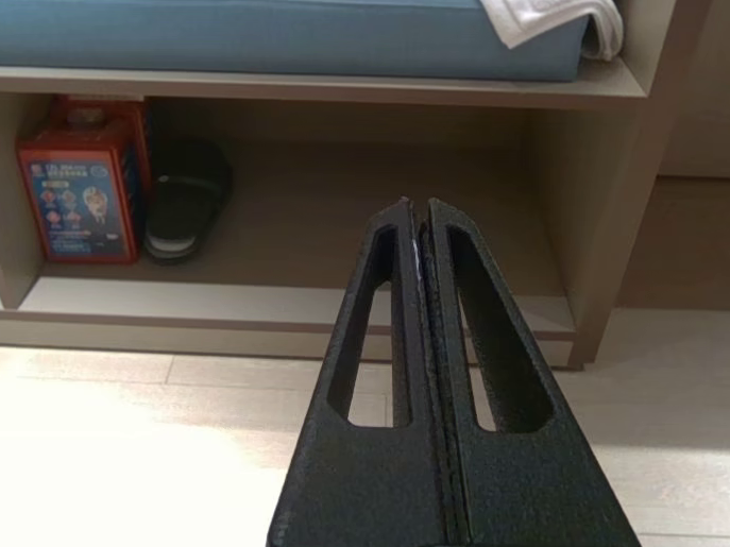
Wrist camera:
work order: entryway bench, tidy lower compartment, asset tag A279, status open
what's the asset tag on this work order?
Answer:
asset tag A279
what is distance of the spot at pixel x=24, y=75 to the camera
Answer in cm. Roughly is fine.
Answer:
about 74 cm
Is distance camera to the spot at pixel x=377, y=32 smaller than 34 cm? Yes or no?
Answer:
no
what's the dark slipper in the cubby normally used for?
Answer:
it's worn on the foot, usually for walking around indoors.
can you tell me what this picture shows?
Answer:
a black two-fingered gripper is pointed at a low open cabinet with a few things stored in it, above a light floor.
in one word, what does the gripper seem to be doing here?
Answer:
reaching
The shoe shelf at x=271, y=304 is less than 60 cm from camera, true? Yes or no?
Answer:
no
